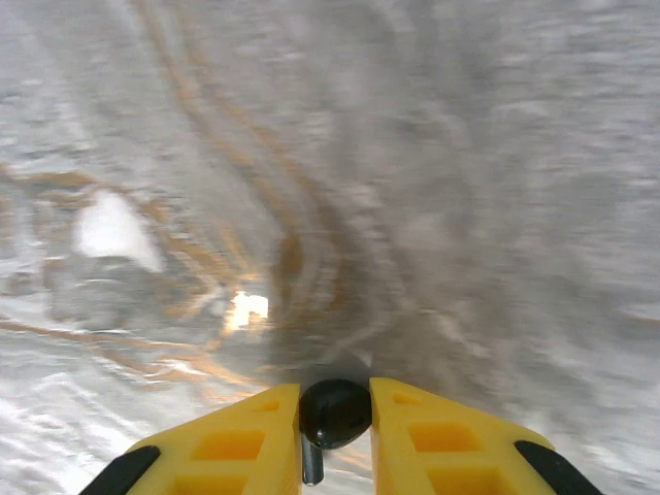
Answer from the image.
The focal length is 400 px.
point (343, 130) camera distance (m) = 0.075
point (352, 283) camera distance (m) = 0.086
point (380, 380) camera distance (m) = 0.089
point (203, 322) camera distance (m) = 0.096
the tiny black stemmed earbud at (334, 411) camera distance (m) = 0.088
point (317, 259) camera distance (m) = 0.085
